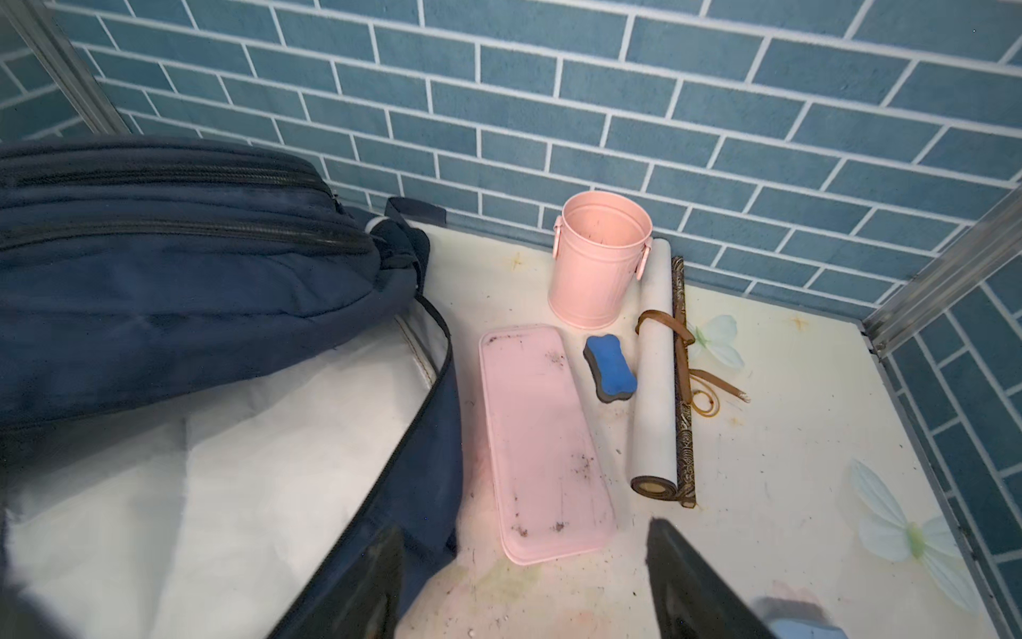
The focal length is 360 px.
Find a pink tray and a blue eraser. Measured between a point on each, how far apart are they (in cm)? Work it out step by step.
Pink tray: pixel (555, 511), depth: about 27.9 cm
Blue eraser: pixel (615, 380), depth: about 36.9 cm
Offset in the image plane: about 11.0 cm
Depth offset = 36.9 - 27.9 = 9.0 cm
Total distance = sqrt(offset in the image plane^2 + depth offset^2) = sqrt(11.0^2 + 9.0^2) = 14.2 cm
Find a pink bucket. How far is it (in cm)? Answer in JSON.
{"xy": [601, 227], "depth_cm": 43.5}
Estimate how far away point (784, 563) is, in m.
0.30
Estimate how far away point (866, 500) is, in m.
0.34
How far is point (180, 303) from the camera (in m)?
0.16
